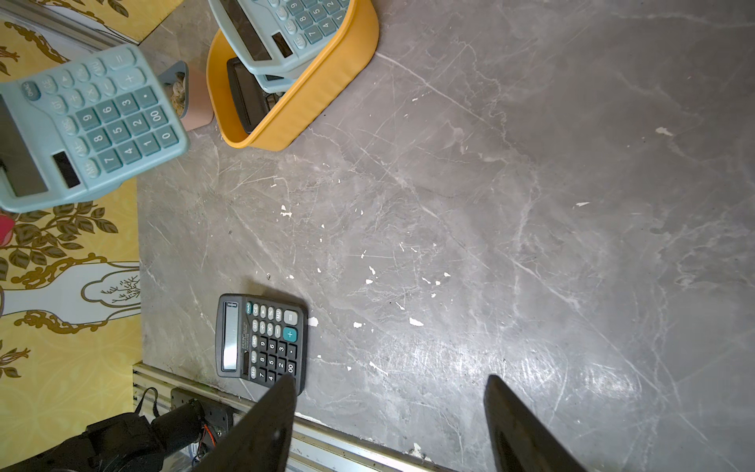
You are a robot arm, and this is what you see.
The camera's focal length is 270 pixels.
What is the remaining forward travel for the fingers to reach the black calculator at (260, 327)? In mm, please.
about 227 millimeters

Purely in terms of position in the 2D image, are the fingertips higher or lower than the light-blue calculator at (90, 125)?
lower

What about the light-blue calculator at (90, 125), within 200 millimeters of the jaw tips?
no

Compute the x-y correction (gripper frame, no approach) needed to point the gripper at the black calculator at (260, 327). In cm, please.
left: 17.8 centimeters / down: 19.4 centimeters

